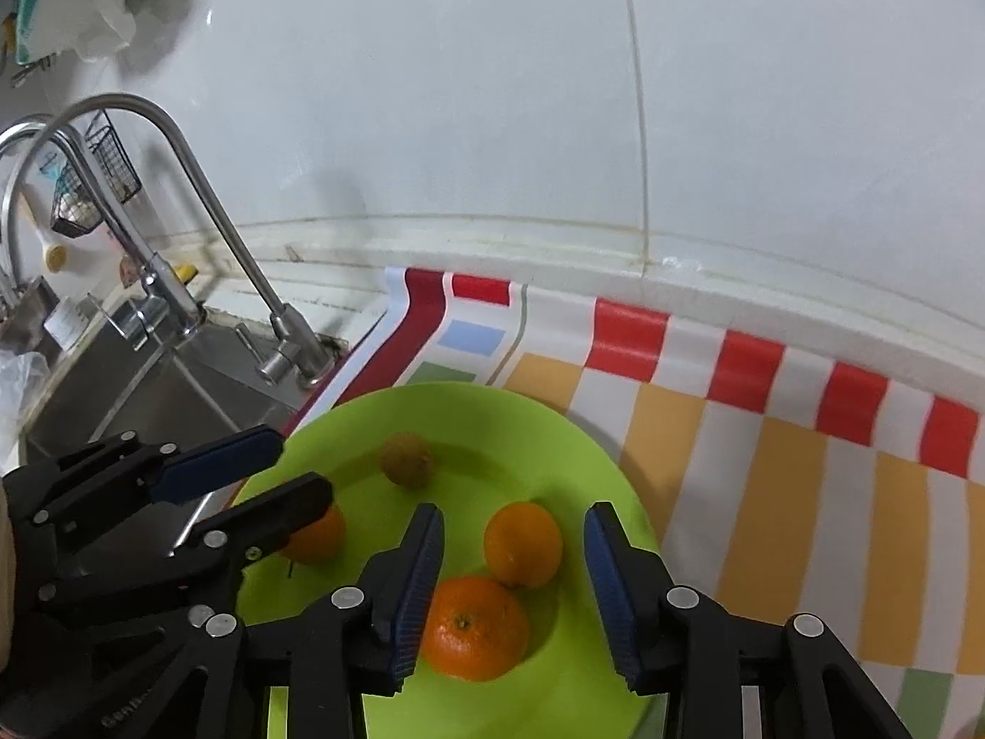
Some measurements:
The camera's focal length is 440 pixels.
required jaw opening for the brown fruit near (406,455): 0.026 m
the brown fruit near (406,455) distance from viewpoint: 0.199 m
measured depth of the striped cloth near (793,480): 0.175 m
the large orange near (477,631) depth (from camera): 0.131 m
